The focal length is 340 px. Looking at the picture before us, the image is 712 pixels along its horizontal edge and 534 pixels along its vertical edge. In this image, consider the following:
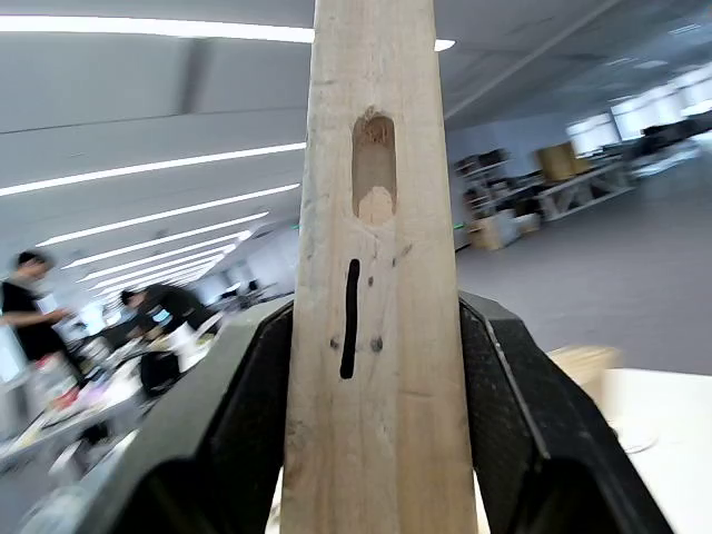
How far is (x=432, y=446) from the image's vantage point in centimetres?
7.2

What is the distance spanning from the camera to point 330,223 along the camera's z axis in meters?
0.085

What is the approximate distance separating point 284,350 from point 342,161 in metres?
0.051

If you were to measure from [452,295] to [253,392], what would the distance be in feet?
0.156

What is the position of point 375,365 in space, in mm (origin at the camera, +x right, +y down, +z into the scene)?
(1, 19, 76)

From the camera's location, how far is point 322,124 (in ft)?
0.307

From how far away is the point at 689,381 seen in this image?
39.5cm

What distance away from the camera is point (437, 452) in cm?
7.2

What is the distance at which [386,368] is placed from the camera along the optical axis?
7.5 cm

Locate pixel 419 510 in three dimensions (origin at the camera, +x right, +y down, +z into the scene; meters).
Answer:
(0.010, 0.047, 0.071)

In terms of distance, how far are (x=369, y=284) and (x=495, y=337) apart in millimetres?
30

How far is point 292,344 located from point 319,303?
1.1cm

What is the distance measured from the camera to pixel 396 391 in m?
0.074

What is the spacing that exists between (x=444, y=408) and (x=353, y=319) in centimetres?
2.8

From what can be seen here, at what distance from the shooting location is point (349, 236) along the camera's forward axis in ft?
0.276

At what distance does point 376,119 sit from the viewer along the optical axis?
3.72 inches

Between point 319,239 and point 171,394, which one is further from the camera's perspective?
point 319,239

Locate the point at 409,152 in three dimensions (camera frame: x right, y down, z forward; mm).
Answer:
(11, -35, 90)

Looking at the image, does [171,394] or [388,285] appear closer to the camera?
[171,394]
